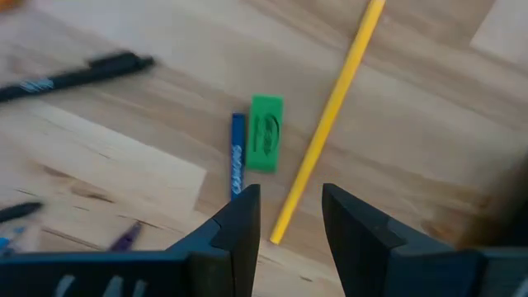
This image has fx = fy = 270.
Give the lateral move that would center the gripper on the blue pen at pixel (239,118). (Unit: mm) With respect to the gripper tips, the lateral displacement of the blue pen at pixel (239,118) is 29 millimeters left.
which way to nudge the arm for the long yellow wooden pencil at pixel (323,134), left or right To line up with the long yellow wooden pencil at pixel (323,134), the gripper must shift right.
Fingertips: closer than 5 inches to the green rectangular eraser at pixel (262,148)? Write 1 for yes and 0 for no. 1
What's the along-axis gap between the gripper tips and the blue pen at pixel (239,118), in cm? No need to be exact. Measured along the approach axis, the fingertips are short of the blue pen at pixel (239,118) by 7 centimeters.
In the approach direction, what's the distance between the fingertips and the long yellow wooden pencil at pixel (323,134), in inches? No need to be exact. Counting only the direction the gripper points, the long yellow wooden pencil at pixel (323,134) is ahead of the jaw tips by 3 inches.
